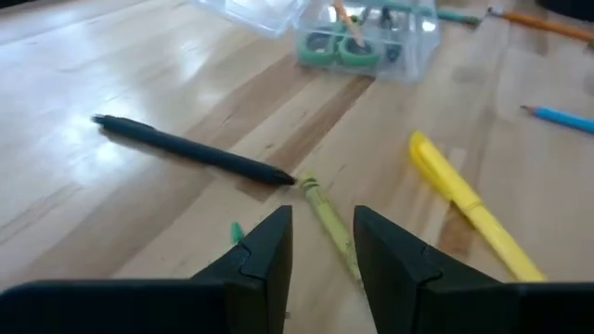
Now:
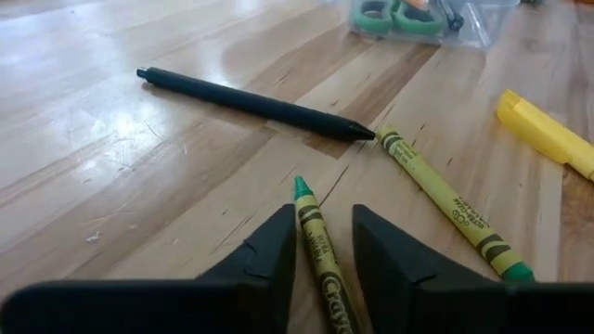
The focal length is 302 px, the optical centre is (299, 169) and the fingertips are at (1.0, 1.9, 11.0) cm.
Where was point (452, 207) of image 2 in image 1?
[344, 250]
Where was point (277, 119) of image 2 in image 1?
[215, 164]
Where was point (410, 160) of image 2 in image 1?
[318, 207]
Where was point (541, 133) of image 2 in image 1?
[434, 172]
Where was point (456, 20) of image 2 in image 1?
[392, 54]
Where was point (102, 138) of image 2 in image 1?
[63, 186]
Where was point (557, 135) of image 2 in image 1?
[445, 175]
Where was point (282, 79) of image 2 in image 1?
[228, 118]
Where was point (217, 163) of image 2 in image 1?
[162, 209]
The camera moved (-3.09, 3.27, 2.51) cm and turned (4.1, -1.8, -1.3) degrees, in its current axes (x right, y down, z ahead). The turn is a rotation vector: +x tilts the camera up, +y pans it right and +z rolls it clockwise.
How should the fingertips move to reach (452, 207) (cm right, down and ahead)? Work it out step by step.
Same point in image 1: (344, 250)
Lens distortion: small
With the camera's turn undone = (344, 250) rotated by (-4.1, 1.8, 1.3) degrees = (353, 275)
Parallax in x = 353 - 452 = -99 px
Pixels from centre = 353 - 299 = 54 px
Depth = (focal length * move right - pixels from centre * move ahead) / parallax = (302 * (-3.09) - 54 * 2.51) / (-99) = (-933.18 - 135.54) / (-99) = -1068.72 / (-99) = 10.8 cm
Right of the camera = (x - centre x) * depth / focal length = (452 - 299) * 10.8 / 302 = 5.5 cm
Down from the camera = (y - centre y) * depth / focal length = (207 - 169) * 10.8 / 302 = 1.4 cm
Offset = (right, down, depth) - fingertips = (5.5, 1.4, 10.8) - (1.0, 1.9, 11.0) = (4.5, -0.5, -0.2) cm
Between the fingers? maybe
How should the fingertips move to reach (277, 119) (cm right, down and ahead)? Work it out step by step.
Same point in image 1: (215, 164)
Lens distortion: small
With the camera's turn undone = (215, 164) rotated by (-4.1, 1.8, 1.3) degrees = (225, 184)
Parallax in y = 184 - 119 = 65 px
Pixels from centre = 184 - 169 = 15 px
Depth = (focal length * move down - pixels from centre * move ahead) / parallax = (302 * 3.27 - 15 * 2.51) / 65 = (987.54 - 37.65) / 65 = 949.89 / 65 = 14.6 cm
Right of the camera = (x - centre x) * depth / focal length = (277 - 299) * 14.6 / 302 = -1.1 cm
Down from the camera = (y - centre y) * depth / focal length = (119 - 169) * 14.6 / 302 = -2.4 cm
Offset = (right, down, depth) - fingertips = (-1.1, -2.4, 14.6) - (1.0, 1.9, 11.0) = (-2.1, -4.3, 3.6) cm
Between the fingers? no
